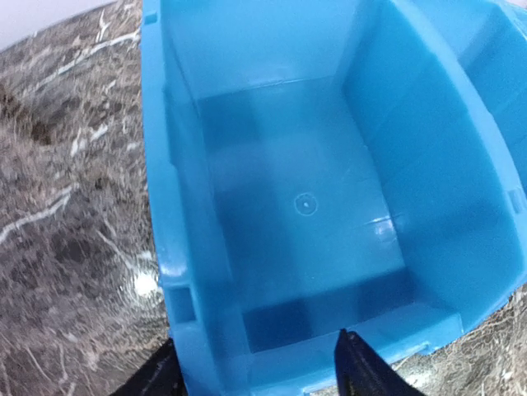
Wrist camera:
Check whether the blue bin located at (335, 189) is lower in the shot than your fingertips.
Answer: no
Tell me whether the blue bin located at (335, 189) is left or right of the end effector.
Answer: right
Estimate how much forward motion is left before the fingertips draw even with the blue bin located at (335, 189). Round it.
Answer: 5 in
